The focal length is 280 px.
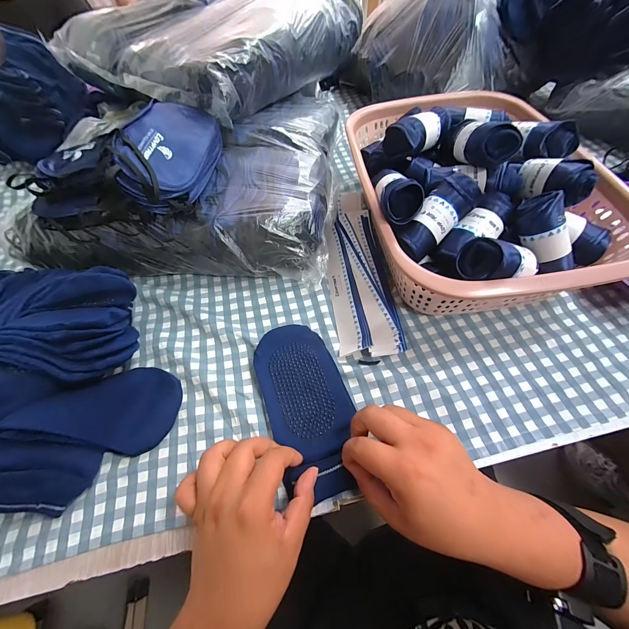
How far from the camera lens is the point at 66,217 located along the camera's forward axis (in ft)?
1.16

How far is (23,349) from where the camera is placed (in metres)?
0.26

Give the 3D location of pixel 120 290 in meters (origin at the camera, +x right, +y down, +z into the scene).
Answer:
(-0.232, -0.029, 0.330)

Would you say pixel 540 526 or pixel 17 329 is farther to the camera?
pixel 17 329

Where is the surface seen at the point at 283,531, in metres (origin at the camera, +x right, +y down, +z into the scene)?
(-0.023, 0.166, 0.211)

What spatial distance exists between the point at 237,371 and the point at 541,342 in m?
0.36

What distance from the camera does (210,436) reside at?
29.8cm

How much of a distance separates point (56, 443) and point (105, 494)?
0.07 meters

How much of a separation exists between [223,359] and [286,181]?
9.94 inches

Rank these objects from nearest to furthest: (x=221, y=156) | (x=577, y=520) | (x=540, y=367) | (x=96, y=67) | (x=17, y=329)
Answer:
1. (x=577, y=520)
2. (x=17, y=329)
3. (x=540, y=367)
4. (x=221, y=156)
5. (x=96, y=67)

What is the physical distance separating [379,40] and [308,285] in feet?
1.92

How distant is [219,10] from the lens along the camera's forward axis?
466mm

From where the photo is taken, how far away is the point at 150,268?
396 mm

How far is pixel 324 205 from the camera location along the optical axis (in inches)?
15.18

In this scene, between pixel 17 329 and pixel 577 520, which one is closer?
pixel 577 520

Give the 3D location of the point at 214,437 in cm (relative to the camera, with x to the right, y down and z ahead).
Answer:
(-10.7, 13.2, 29.6)

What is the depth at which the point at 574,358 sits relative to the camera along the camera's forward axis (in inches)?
12.40

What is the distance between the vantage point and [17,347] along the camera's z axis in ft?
0.86

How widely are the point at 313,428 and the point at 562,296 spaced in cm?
35.6

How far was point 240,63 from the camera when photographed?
39.5 centimetres

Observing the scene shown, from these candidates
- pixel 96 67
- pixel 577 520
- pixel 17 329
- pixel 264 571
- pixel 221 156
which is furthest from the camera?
pixel 96 67

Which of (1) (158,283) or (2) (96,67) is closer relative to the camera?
(1) (158,283)

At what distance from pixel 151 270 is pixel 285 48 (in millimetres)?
406
